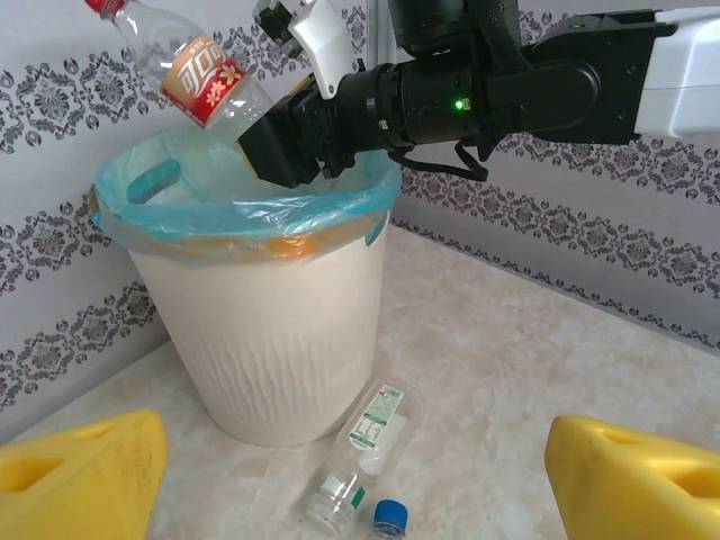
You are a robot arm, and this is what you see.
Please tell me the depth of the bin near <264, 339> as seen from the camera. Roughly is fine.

375 millimeters

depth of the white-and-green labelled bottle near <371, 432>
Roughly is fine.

447 millimeters

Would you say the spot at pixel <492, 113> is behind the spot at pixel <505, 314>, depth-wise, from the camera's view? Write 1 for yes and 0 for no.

0

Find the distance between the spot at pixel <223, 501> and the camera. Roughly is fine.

454 millimeters

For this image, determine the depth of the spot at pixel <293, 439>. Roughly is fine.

490 millimeters

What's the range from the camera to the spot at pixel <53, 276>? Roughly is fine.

499 millimeters

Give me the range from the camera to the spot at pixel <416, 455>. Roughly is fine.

488 millimeters

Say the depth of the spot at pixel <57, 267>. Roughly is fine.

499 millimeters

